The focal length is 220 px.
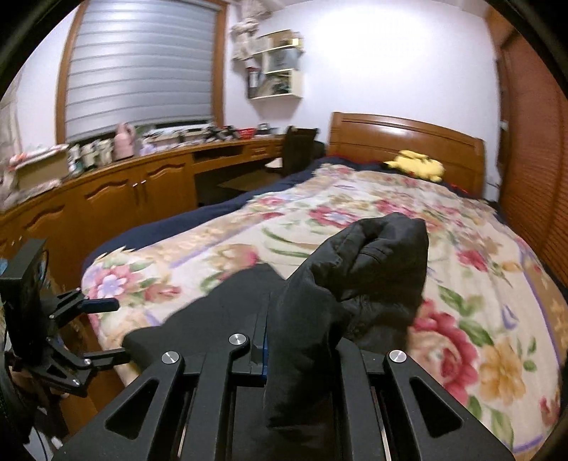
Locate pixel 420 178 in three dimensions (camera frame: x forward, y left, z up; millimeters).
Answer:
(1409, -1020, 491)

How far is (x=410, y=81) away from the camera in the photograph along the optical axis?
4.272 ft

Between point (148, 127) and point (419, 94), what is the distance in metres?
2.171

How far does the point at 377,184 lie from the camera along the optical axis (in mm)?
1358

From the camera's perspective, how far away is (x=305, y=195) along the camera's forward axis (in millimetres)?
1101

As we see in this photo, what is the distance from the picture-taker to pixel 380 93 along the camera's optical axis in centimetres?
149.5

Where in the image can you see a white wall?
(391,64)

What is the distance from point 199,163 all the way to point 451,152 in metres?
1.893

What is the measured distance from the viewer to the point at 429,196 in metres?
1.206

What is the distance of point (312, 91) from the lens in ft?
5.841

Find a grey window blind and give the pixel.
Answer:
[142,67]

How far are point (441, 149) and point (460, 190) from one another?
362 mm

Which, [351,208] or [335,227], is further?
[351,208]

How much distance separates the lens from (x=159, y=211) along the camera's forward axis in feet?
3.705

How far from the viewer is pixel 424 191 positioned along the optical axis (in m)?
1.274

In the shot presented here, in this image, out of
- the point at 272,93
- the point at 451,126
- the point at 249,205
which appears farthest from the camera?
the point at 272,93

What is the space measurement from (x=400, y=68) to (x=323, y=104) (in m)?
0.842

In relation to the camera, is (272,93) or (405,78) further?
(272,93)

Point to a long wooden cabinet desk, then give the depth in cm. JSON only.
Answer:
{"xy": [135, 192], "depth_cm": 96.0}

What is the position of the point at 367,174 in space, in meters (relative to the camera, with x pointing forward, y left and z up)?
(1.503, -0.610, 0.510)
